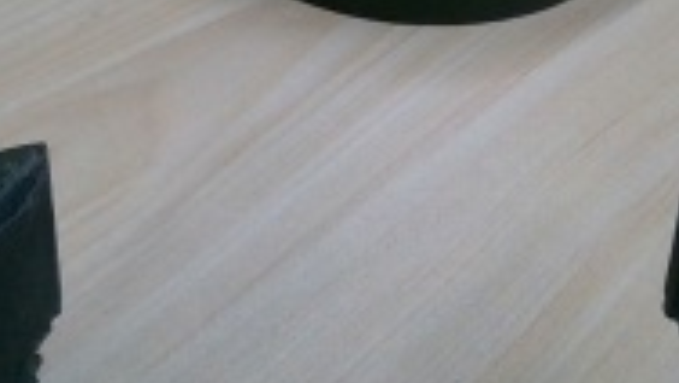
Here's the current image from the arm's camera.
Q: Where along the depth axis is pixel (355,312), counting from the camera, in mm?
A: 168
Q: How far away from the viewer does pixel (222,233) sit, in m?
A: 0.178
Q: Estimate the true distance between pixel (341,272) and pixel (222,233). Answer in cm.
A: 2.8
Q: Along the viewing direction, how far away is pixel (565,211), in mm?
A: 187
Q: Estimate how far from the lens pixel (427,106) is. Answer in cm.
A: 20.4
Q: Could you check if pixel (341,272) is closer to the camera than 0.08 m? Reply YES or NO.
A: NO
